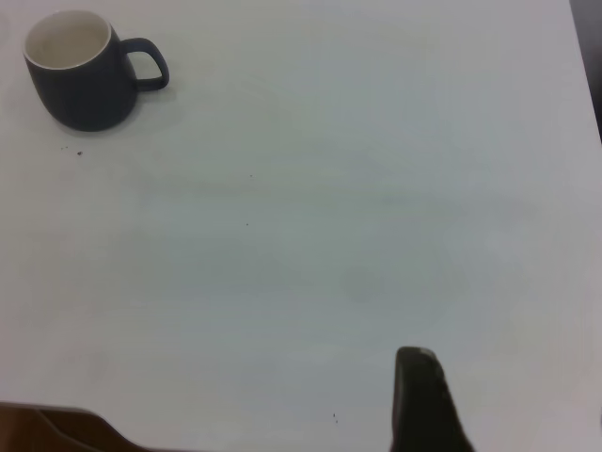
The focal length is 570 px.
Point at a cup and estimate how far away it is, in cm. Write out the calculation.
Location: (88, 87)
Opposite edges: (43, 101), (120, 39)
Span in pixels = √((120 - 43)² + (101 - 39)²) = 99 px
True span ≈ 9.5 cm
Depth = focal length · true span / span in pixels = 570 · 9.5 / 99 = 54.7 cm
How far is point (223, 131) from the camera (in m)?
0.569
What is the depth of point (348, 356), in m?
0.463
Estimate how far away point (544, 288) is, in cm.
48.8
